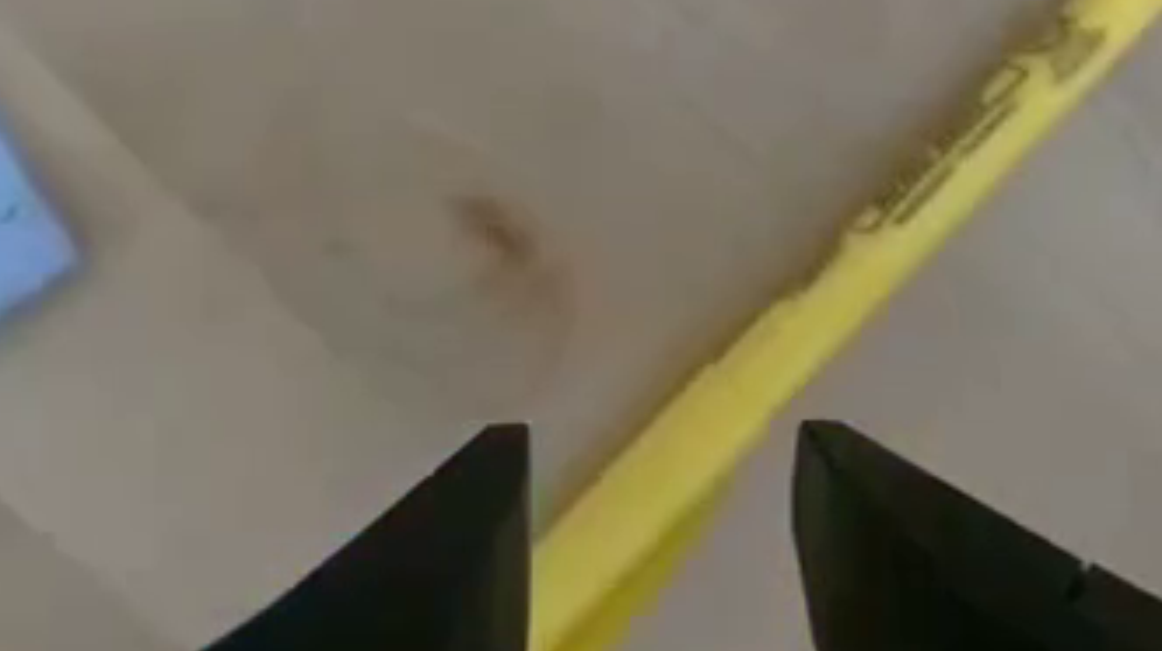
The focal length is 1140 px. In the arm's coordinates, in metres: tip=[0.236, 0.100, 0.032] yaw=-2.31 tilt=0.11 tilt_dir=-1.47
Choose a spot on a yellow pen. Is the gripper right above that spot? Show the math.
Yellow pen: at (610, 547)
Spot straight below the gripper: (601, 313)
Offset right in the image ≈ 0.001 m
Offset up in the image ≈ -0.032 m
Image right, in the arm's axes = (cos(yaw), sin(yaw)) = (cos(-2.31), sin(-2.31)) = (-0.674, -0.739)
Image up, in the arm's axes = (-sin(yaw), cos(yaw)) = (0.739, -0.674)
Move = offset right · image right + offset up · image up = 0.001 · (-0.674, -0.739) + (-0.032) · (0.739, -0.674) = (-0.024, 0.021) m
Target = tip + move = (0.236, 0.100) + (-0.024, 0.021) = (0.212, 0.121) m
Distance to move = √((-0.024)² + 0.021²) = 0.032 m
Lined up (within 0.02 m)? 0.032 ≥ 0.02, so no
